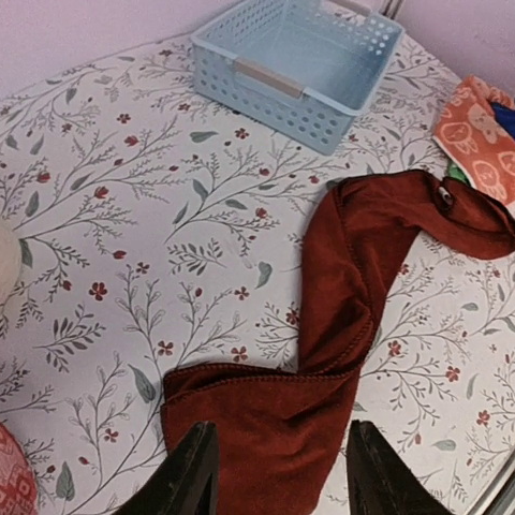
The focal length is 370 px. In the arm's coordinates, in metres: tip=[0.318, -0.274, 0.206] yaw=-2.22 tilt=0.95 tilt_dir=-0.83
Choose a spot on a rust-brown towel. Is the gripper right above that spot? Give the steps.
Rust-brown towel: pixel (281, 421)
Where the gripper would land: (223, 430)
Error right in the picture: about 0.044 m
Error up in the picture: about 0.008 m
Picture right, in the arm's axes = (cos(yaw), sin(yaw)) = (cos(-2.22), sin(-2.22)) = (-0.605, -0.797)
Picture up, in the arm's axes = (-sin(yaw), cos(yaw)) = (0.797, -0.605)
Move = error right * picture right + error up * picture up = 0.044 * (-0.605, -0.797) + 0.008 * (0.797, -0.605) = (-0.020, -0.040) m
New position = tip + move = (0.318, -0.274) + (-0.020, -0.040) = (0.298, -0.314) m
Length of the move = sqrt((-0.020)^2 + (-0.040)^2) = 0.045 m
Lined up (within 0.02 m)? 0.045 >= 0.02, so no
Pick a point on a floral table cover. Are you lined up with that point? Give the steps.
Floral table cover: pixel (158, 208)
Where the gripper would land: (223, 430)
Error right in the picture: about -0.076 m
Error up in the picture: about 0.198 m
Picture right, in the arm's axes = (cos(yaw), sin(yaw)) = (cos(-2.22), sin(-2.22)) = (-0.605, -0.797)
Picture up, in the arm's axes = (-sin(yaw), cos(yaw)) = (0.797, -0.605)
Move = error right * picture right + error up * picture up = -0.076 * (-0.605, -0.797) + 0.198 * (0.797, -0.605) = (0.204, -0.059) m
New position = tip + move = (0.318, -0.274) + (0.204, -0.059) = (0.522, -0.333) m
Length of the move = sqrt(0.204^2 + (-0.059)^2) = 0.212 m
Lined up (within 0.02 m)? 0.212 >= 0.02, so no
